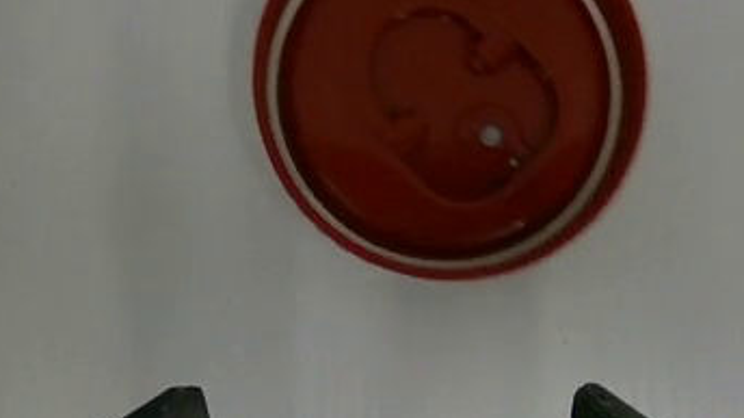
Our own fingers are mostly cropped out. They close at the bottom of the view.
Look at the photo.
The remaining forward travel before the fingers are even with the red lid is one hundred thirty-six millimetres.
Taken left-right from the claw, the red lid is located nineteen millimetres right.
